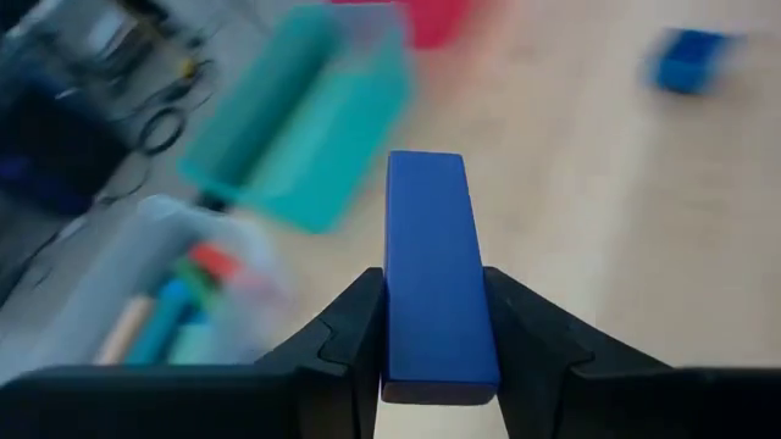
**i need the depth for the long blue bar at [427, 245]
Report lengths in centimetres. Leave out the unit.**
10.4

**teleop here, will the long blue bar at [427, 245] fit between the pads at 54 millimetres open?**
yep

